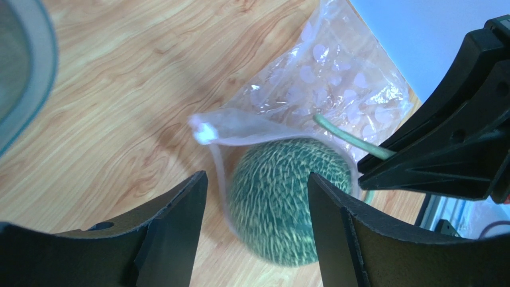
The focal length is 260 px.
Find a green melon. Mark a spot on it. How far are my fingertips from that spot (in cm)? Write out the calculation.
Where the fingertips would meet: at (257, 179), depth ≈ 14.9 cm
Green melon: at (268, 192), depth ≈ 20.9 cm
Forward = object depth − fingertip depth = 20.9 − 14.9 = 6.0 cm
Right of the fingertips ≈ 0.9 cm
Down from the fingertips ≈ 1.9 cm
Straight-line distance = √(forward² + right² + down²) = √(6.0² + 0.9² + 1.9²) = 6.4 cm
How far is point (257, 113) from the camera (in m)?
0.314
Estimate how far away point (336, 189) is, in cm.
11.5
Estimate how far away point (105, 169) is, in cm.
23.3
